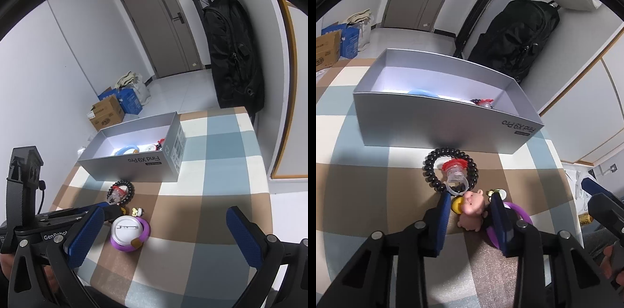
Which is further into the scene, the small yellow-green trinket at (137, 211) or the white badge at (129, 233)?

The small yellow-green trinket lies farther out.

What's the camera depth reading for point (166, 206)? No need to be exact.

The camera is 19cm from point (166, 206).

what is the distance from camera to point (116, 132) minus the distance to point (92, 266)
No need to be exact.

It's 16cm farther away.

Give the 3D distance separating point (178, 91) and the white badge at (129, 233). No need to be exact.

Around 172cm, point to point.

Point (178, 91) further away than point (187, 281)? True or false?

True.

How far away from the viewer does point (61, 131) sit? No need to be exact.

100cm.

What's the distance from my viewpoint to point (208, 99)? No need to be exact.

122cm from the camera.

Can you measure the small yellow-green trinket at (137, 211) to point (208, 99)? No need to be exact.

Approximately 129cm.

